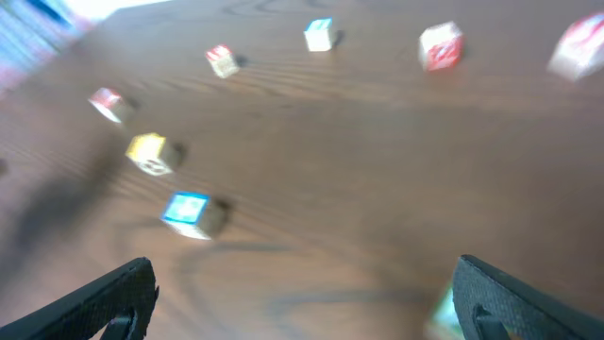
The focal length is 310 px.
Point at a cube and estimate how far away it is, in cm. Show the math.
Position in the image: (441, 39)
Edges: (436, 25), (445, 67)
Apparent span = √((445 - 436)² + (67 - 25)²) = 43 px
True span ≈ 4.5 cm
Depth = focal length × true span / apparent span = 310 × 4.5 / 43 = 32.4 cm
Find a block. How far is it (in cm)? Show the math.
Position in the image: (193, 215)
Edges: (169, 202), (220, 228)
Apparent span = √((220 - 169)² + (228 - 202)²) = 57 px
True span ≈ 5.1 cm
Depth = focal length × true span / apparent span = 310 × 5.1 / 57 = 27.7 cm
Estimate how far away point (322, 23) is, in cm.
40.1
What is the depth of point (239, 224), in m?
0.278
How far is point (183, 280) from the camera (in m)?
0.258
